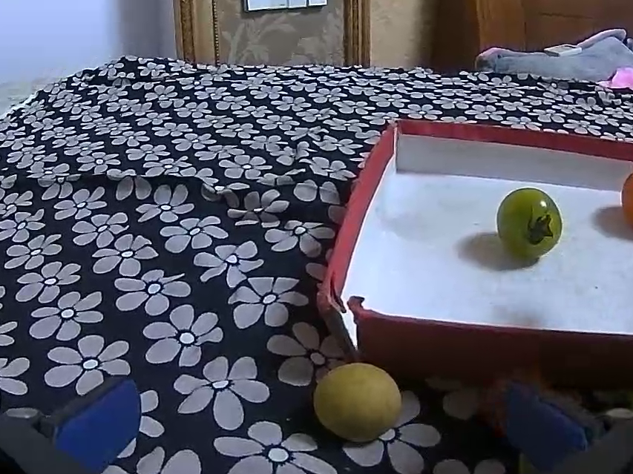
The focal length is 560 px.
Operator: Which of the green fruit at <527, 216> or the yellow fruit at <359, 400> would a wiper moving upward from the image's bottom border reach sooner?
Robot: the yellow fruit
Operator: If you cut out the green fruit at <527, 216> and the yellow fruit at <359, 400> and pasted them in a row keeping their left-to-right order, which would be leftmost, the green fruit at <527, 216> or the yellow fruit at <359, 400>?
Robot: the yellow fruit
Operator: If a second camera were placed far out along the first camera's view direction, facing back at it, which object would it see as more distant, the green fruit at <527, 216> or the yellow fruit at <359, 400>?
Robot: the yellow fruit
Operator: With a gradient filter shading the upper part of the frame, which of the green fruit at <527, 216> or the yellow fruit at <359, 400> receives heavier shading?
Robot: the green fruit
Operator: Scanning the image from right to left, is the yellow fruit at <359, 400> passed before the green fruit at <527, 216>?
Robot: no
